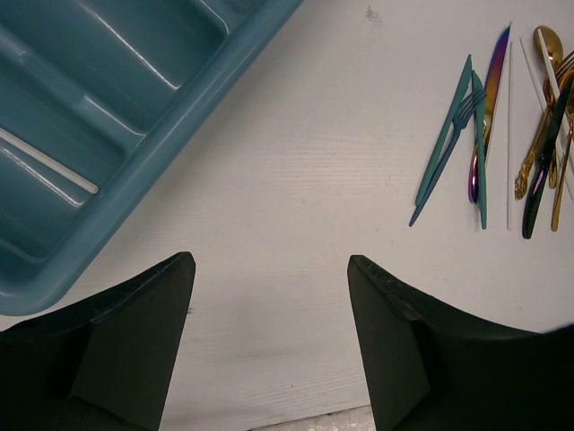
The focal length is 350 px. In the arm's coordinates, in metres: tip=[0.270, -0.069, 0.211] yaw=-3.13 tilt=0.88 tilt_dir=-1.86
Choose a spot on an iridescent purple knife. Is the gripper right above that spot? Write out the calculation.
Iridescent purple knife: pixel (497, 62)
Going straight down, the gripper lands at: (209, 227)
Error right in the picture ~ 0.339 m
Error up in the picture ~ 0.192 m
Picture right, in the arm's axes = (cos(yaw), sin(yaw)) = (cos(-3.13), sin(-3.13)) = (-1.000, -0.012)
Picture up, in the arm's axes = (-sin(yaw), cos(yaw)) = (0.012, -1.000)
Move = error right * picture right + error up * picture up = 0.339 * (-1.000, -0.012) + 0.192 * (0.012, -1.000) = (-0.337, -0.196) m
New position = tip + move = (0.270, -0.069) + (-0.337, -0.196) = (-0.067, -0.265) m
Distance to move = sqrt((-0.337)**2 + (-0.196)**2) = 0.390 m
Lined up (within 0.02 m)? 0.390 >= 0.02, so no
